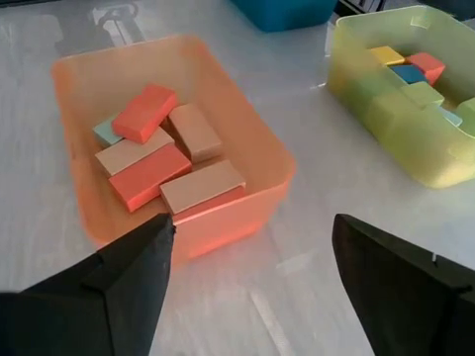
In the picture, would the natural wood block at 195,132 be moved right or left to get to the orange tray at 103,77?
=> left
If the robot picked up the natural wood block at 195,132, which way would it have to carry it in the image to reach the orange tray at 103,77, down or up?
=> up
Is the width of the natural wood block at 195,132 greater than 2.4 in? Write 1 for yes and 0 for no.
=> 0
